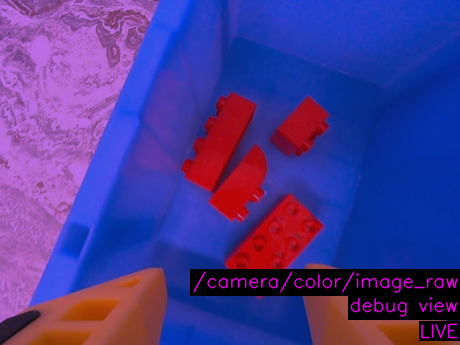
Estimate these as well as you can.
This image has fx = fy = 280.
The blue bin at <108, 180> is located 6 cm from the end effector's fingertips.
